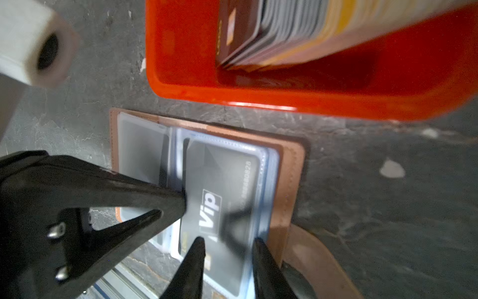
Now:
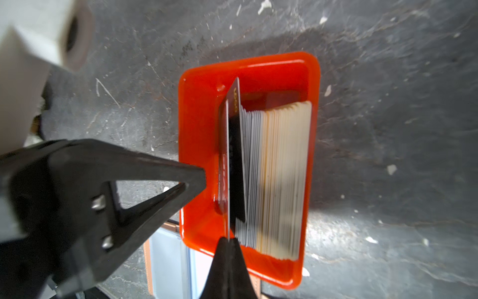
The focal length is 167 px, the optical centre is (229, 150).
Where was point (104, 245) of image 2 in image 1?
moved
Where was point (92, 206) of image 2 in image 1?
moved
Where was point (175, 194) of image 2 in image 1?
moved
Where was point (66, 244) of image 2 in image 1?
moved
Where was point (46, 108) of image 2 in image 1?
out of view
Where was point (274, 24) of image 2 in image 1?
out of view
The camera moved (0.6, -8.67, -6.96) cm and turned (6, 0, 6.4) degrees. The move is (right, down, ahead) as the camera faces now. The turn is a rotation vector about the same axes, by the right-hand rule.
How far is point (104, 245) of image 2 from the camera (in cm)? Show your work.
Same point in image 1: it moved, so can't triangulate
Depth ≈ 8.7 cm
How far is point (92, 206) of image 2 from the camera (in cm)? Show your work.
Same point in image 1: it moved, so can't triangulate
Depth ≈ 8.1 cm
